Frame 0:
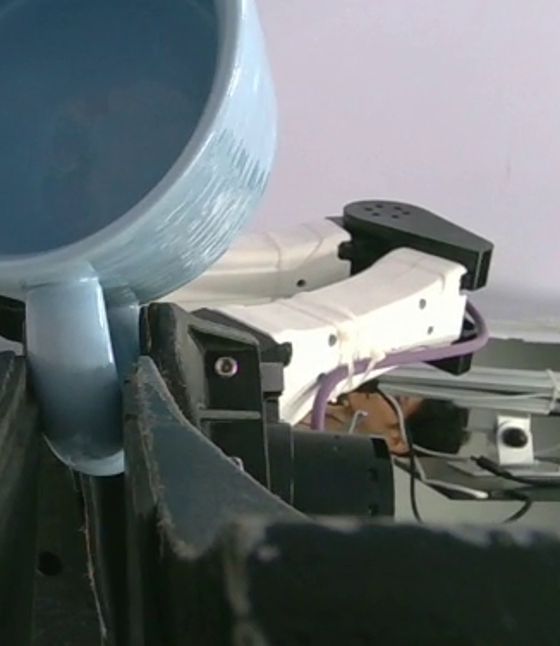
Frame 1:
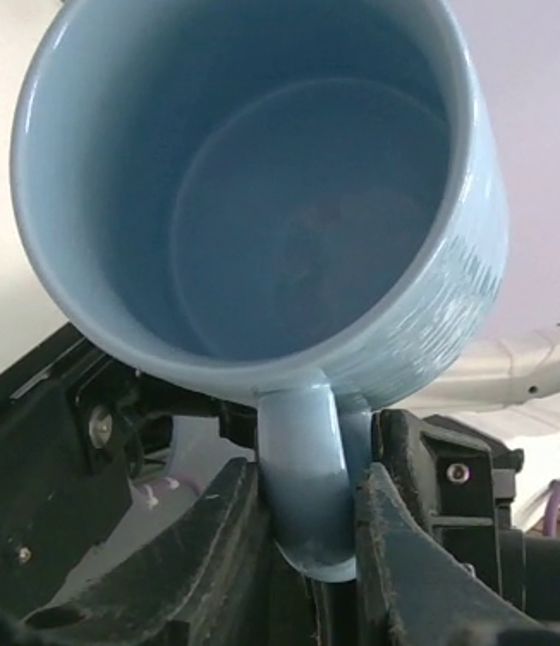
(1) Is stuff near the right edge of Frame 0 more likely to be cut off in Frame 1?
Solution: yes
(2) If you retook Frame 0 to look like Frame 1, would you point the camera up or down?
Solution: up
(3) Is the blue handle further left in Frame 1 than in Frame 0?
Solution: no
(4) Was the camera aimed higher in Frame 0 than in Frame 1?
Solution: no
